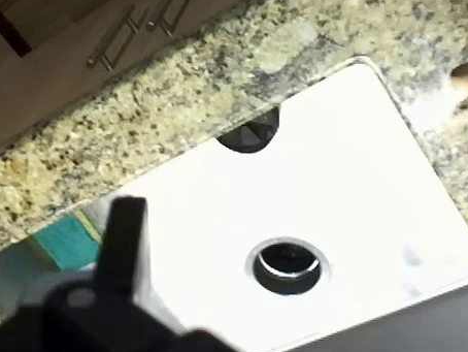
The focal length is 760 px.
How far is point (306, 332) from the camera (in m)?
1.015
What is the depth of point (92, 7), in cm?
163.0
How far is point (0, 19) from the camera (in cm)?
162.2
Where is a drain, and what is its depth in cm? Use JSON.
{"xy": [289, 265], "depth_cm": 97.7}
